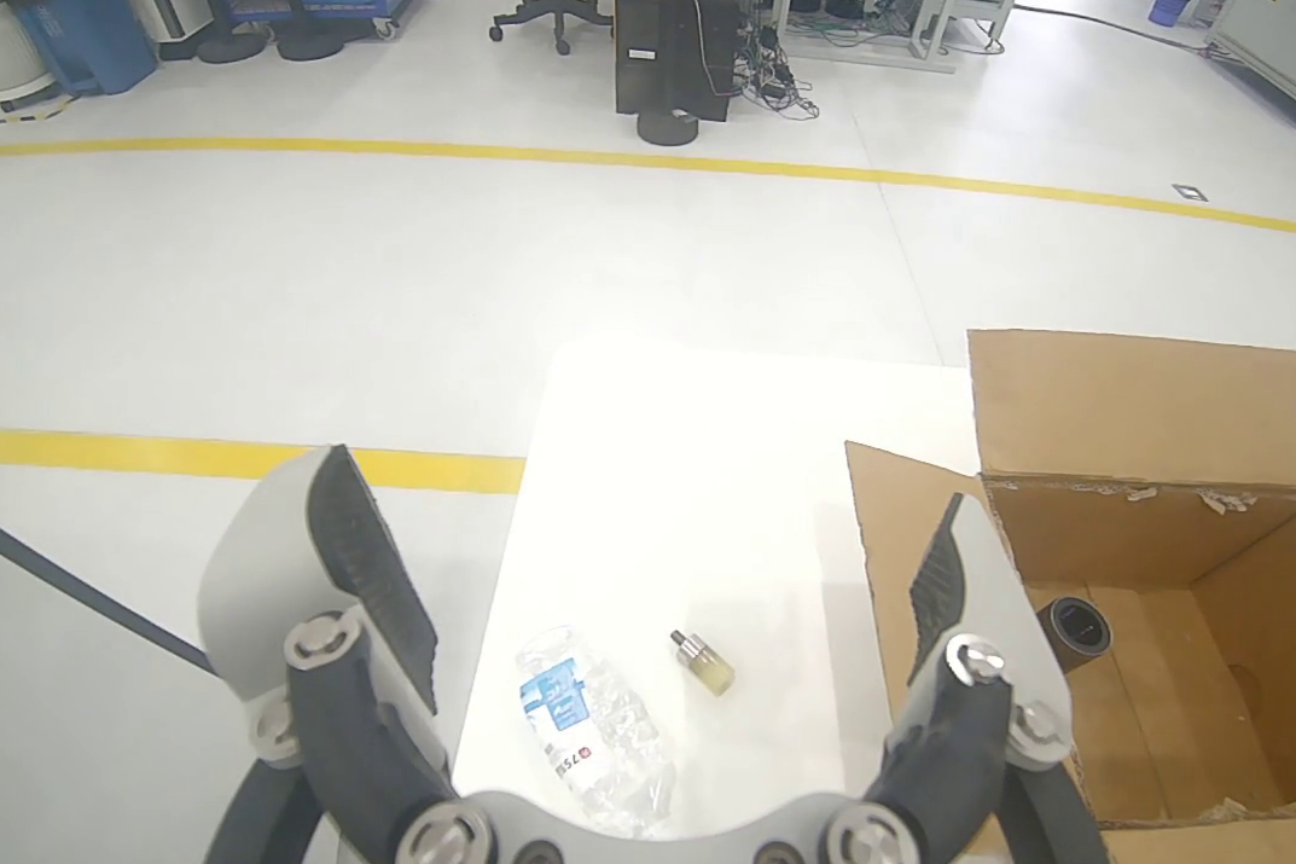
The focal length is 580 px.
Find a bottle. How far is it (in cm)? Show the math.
Location: (591, 734)
Edges: (549, 761), (644, 706)
Apparent size = √((644 − 549)² + (761 − 706)²) = 110 px
Physical size ≈ 8.3 cm
Depth = focal length × physical size ÷ apparent size = 580 × 8.3 ÷ 110 = 43.8 cm
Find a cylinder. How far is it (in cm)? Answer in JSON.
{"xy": [1074, 628], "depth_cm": 46.5}
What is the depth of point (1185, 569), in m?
0.51
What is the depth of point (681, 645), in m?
0.49
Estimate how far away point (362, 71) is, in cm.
249.4
